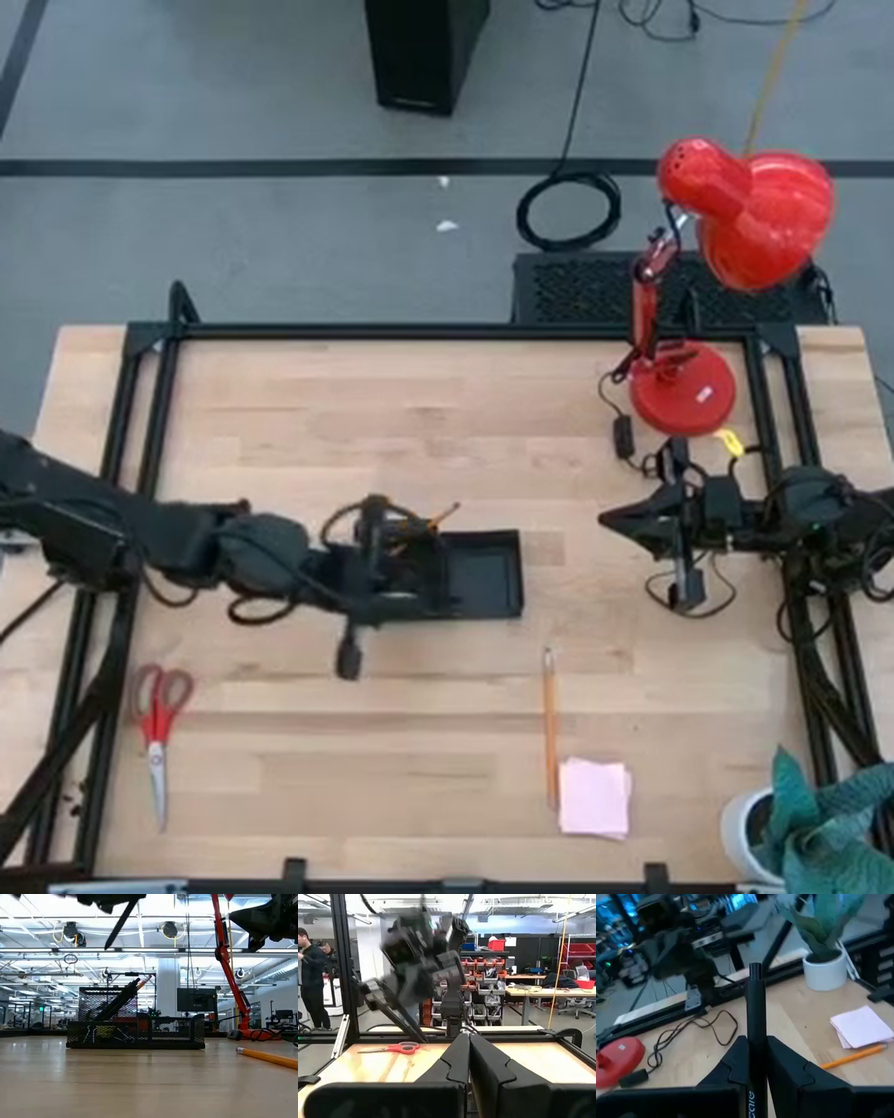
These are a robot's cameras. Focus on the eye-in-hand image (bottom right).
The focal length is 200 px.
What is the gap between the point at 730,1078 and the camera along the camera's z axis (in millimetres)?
62

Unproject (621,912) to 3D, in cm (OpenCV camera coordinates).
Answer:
(-66.1, -50.1, 105.1)

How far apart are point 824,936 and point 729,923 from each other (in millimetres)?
649

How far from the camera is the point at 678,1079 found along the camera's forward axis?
404 millimetres

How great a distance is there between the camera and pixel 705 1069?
406 millimetres

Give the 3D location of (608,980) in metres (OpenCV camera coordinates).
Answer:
(-2.920, -0.540, 4.180)

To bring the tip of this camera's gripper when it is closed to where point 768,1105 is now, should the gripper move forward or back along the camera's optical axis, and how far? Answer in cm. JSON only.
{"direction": "forward", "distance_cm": 19.7}

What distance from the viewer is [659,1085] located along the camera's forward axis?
406 mm

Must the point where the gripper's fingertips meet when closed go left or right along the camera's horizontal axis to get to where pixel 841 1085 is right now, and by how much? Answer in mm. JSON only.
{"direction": "right", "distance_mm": 21}

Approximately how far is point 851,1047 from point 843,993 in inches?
6.68

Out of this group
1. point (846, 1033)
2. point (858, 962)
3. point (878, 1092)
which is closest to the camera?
point (878, 1092)

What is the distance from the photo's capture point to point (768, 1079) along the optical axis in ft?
0.31

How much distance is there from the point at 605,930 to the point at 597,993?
1.59 metres

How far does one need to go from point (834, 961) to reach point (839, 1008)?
11.0cm

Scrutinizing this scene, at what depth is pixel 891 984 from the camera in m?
0.65

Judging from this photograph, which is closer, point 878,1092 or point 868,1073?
point 878,1092

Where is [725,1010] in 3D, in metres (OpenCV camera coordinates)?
(-0.053, 0.013, 0.551)

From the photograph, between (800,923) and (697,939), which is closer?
(697,939)

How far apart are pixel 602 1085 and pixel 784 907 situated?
57.2 cm

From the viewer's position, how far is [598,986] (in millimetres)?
3972

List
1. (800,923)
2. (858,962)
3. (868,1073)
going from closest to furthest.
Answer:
(868,1073), (800,923), (858,962)

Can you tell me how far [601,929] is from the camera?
14.161ft

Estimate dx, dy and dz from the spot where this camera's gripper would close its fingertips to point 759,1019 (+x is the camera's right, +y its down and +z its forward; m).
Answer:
(0.001, -0.014, -0.009)

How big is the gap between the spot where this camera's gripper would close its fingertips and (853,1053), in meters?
0.29

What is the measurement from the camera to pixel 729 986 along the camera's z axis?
23.94 inches

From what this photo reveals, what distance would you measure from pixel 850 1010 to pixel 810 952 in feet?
0.61

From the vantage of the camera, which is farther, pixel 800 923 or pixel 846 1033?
pixel 800 923
